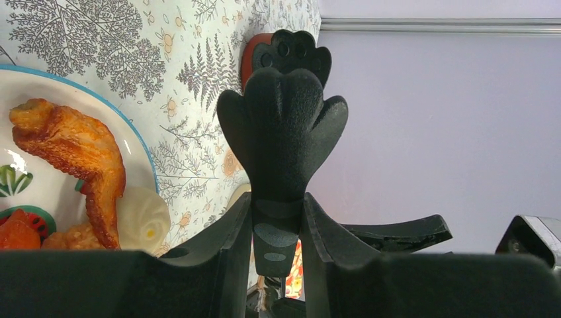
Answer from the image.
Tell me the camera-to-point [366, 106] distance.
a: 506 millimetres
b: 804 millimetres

b

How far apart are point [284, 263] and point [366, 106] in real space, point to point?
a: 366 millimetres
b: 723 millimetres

b

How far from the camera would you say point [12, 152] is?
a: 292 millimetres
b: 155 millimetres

b

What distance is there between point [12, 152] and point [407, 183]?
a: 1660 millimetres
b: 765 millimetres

b

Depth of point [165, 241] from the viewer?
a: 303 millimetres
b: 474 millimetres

a

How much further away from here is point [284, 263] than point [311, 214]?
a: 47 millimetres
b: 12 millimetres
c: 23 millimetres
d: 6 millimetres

a

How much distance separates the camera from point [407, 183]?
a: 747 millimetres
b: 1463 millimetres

a

